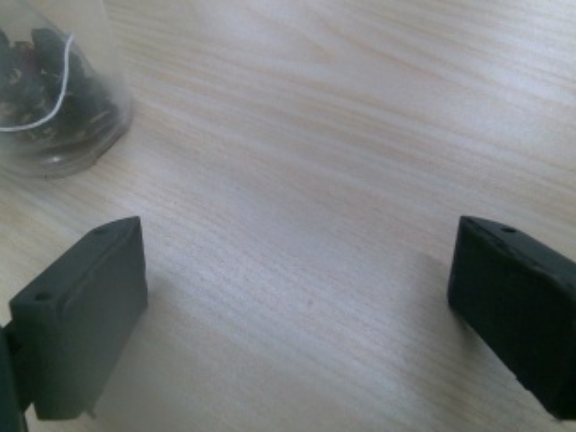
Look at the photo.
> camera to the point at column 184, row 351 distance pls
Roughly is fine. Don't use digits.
ten centimetres
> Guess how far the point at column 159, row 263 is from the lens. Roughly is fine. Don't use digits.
eleven centimetres
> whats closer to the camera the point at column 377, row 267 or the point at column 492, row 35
the point at column 377, row 267
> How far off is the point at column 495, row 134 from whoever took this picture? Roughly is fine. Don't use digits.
thirteen centimetres
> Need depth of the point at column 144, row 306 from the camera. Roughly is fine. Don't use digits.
ten centimetres
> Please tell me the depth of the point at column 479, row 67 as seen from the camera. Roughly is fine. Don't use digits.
fifteen centimetres
